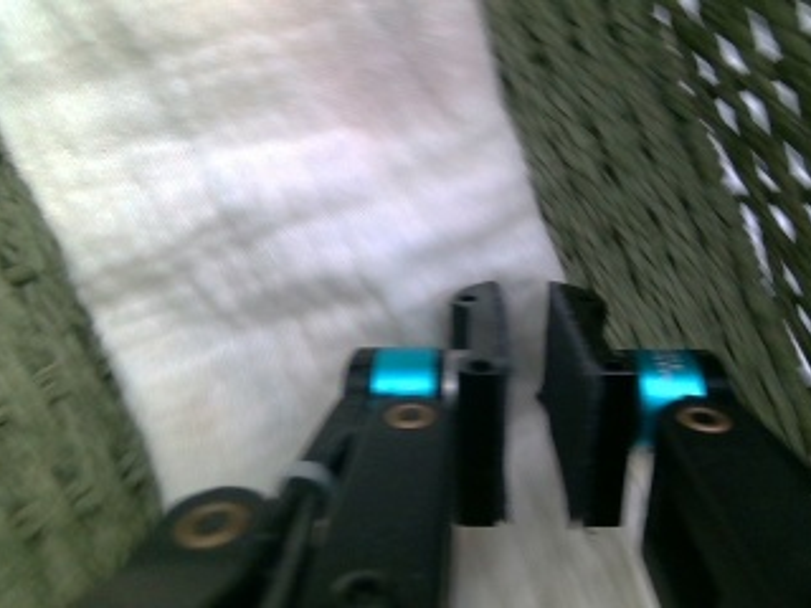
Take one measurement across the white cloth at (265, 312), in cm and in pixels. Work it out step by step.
Physical size ~ 9.2 cm
Edges: (111, 361), (542, 226)
Size in pixels = sqrt((542 - 111)**2 + (361 - 226)**2) = 452 px
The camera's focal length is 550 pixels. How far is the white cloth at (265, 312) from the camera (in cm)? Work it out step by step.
Distance from the camera = focal length * physical size / size in pixels = 550 * 9.2 / 452 = 11.2 cm
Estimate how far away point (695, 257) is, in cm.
12.9
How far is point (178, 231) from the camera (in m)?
0.109
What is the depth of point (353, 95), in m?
0.113
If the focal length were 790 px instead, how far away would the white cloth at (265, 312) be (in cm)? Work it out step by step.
Distance from the camera = focal length * physical size / size in pixels = 790 * 9.2 / 452 = 16.1 cm
